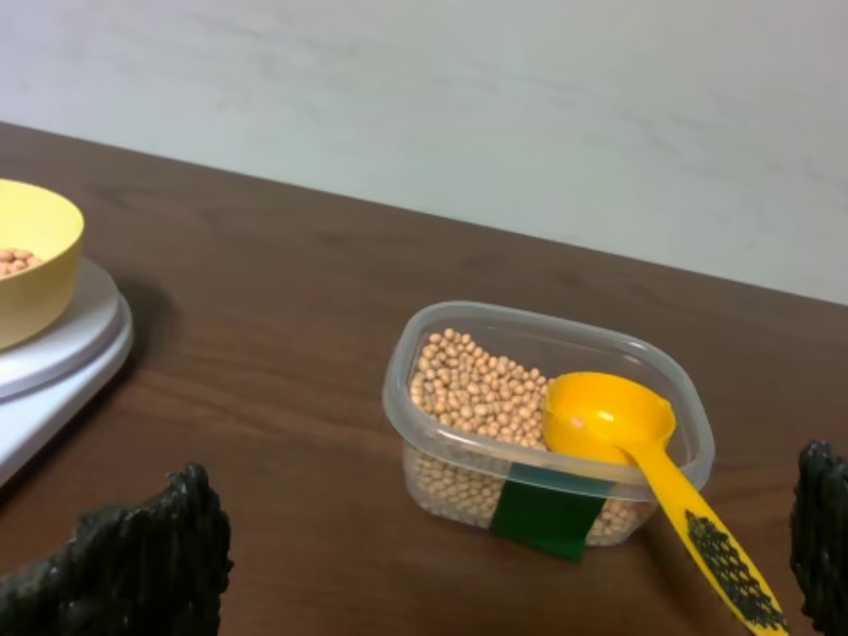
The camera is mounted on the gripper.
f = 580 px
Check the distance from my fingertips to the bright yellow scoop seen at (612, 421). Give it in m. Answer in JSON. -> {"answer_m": 0.199}
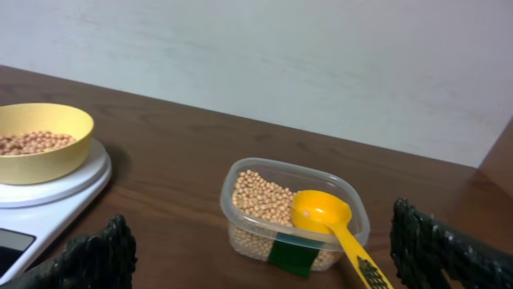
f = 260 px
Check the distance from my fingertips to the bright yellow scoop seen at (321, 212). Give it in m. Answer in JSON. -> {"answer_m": 0.213}
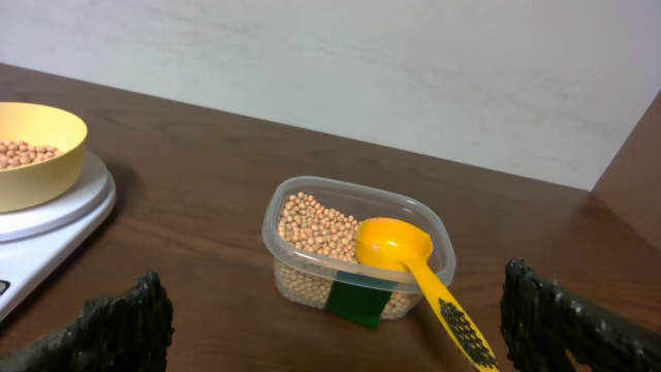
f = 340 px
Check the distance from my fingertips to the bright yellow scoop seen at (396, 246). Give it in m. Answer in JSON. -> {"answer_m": 0.199}
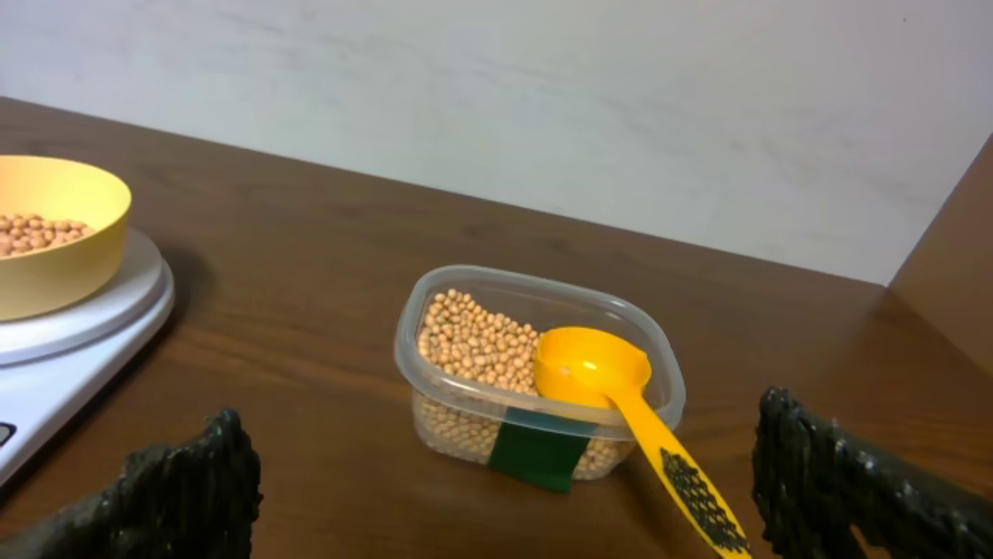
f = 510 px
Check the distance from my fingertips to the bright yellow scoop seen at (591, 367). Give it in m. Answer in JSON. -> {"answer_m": 0.200}
